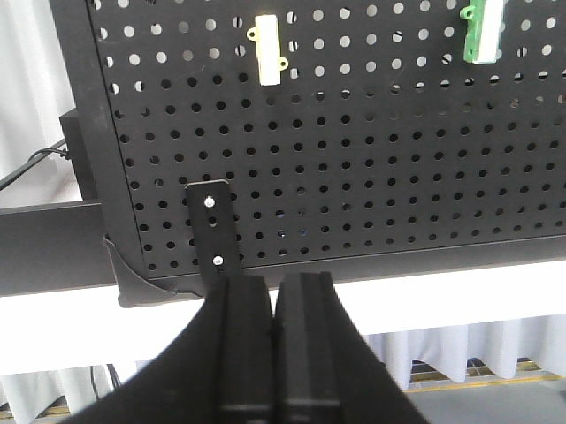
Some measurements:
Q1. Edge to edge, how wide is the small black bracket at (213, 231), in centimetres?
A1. 3.0 cm.

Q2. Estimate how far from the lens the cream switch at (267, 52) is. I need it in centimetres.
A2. 25.4 cm.

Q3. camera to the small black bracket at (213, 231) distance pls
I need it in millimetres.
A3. 307 mm.

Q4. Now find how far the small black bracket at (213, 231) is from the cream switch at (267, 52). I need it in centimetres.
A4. 12.7 cm.

